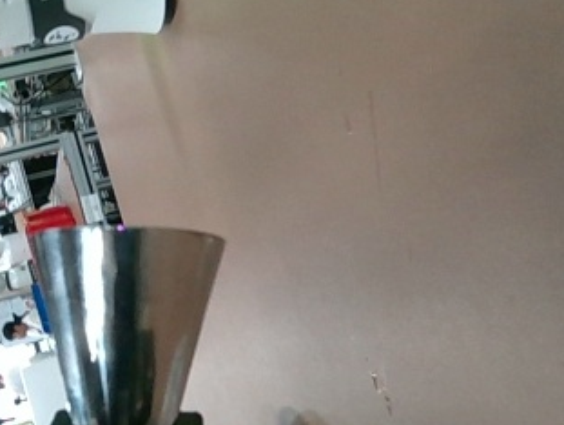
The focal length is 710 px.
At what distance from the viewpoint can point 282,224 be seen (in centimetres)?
61.7

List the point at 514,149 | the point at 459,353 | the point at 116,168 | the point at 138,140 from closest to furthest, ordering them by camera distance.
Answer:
the point at 514,149 → the point at 459,353 → the point at 138,140 → the point at 116,168

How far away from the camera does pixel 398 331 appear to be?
18.83 inches

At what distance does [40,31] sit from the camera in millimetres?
689

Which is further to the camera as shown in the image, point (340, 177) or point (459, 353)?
point (340, 177)

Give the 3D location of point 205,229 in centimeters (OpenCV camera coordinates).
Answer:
(-9.3, 2.1, 83.9)

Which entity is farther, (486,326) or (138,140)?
(138,140)

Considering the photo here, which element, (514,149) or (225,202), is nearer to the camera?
(514,149)

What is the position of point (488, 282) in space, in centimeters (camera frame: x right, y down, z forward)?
(10.4, 3.6, 38.0)

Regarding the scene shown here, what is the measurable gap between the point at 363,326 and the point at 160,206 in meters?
0.559

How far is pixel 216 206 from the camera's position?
0.777 meters

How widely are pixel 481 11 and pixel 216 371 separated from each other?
736mm

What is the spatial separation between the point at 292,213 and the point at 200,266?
17.90 inches

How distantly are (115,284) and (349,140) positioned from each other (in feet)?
1.173

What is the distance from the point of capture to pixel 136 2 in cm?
71.6

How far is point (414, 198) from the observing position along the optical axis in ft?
1.386

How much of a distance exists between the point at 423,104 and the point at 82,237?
29.1cm

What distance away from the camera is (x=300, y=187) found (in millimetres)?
562

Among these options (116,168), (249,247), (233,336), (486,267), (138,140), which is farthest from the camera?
(116,168)

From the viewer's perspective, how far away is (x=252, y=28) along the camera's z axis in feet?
1.857

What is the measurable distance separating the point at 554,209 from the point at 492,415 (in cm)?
13.9

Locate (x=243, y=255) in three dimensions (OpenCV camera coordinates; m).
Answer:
(-0.041, 0.044, 0.733)

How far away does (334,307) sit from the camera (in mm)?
562
